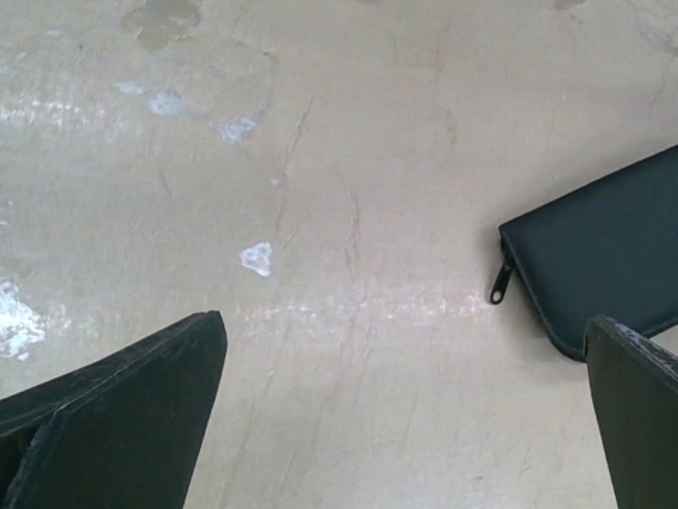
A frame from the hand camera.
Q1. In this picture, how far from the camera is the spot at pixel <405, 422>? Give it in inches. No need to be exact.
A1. approximately 13 in

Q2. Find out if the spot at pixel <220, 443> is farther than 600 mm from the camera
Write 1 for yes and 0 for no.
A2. 0

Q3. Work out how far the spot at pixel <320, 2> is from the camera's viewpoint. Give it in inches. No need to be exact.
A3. approximately 14 in

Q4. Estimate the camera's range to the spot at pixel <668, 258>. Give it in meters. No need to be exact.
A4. approximately 0.31 m

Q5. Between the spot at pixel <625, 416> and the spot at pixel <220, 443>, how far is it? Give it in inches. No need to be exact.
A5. approximately 9 in

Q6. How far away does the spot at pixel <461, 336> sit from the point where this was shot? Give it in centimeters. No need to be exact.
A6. approximately 34 cm

